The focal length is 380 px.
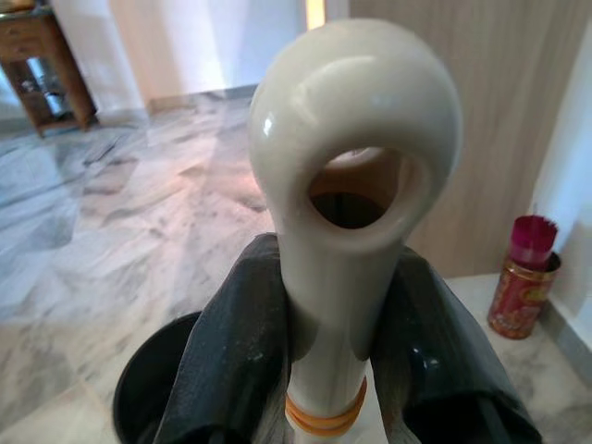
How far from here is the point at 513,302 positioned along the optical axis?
84.1 cm

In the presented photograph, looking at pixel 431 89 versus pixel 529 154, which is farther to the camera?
pixel 529 154

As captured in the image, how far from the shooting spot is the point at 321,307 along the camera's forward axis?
67 millimetres

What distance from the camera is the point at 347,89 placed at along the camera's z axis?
0.240 feet

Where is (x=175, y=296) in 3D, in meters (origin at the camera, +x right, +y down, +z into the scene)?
(-0.376, 0.232, 1.148)

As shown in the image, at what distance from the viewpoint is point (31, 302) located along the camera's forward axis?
119.5cm

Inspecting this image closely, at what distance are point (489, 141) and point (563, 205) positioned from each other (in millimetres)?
225

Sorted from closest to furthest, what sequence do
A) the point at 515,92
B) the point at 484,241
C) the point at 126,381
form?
the point at 126,381, the point at 515,92, the point at 484,241

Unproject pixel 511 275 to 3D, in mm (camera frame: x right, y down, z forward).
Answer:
(467, 121, 827)

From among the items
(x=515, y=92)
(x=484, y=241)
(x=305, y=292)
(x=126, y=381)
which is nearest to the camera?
(x=305, y=292)

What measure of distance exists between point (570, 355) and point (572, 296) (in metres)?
0.135

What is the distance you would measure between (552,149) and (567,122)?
61 mm

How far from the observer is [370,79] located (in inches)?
2.84

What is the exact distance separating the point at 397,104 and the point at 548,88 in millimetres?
878

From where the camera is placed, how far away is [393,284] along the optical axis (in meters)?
0.073

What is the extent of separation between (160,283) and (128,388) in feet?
2.016

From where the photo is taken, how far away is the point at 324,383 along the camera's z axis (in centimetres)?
8.7

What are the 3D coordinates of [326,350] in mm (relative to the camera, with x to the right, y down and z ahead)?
(6, 26, 76)

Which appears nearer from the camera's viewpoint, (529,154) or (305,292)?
(305,292)

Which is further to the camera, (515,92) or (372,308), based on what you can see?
(515,92)

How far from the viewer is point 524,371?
84.3 cm

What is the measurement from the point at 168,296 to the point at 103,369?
0.262 m

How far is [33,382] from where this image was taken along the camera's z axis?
95.1cm
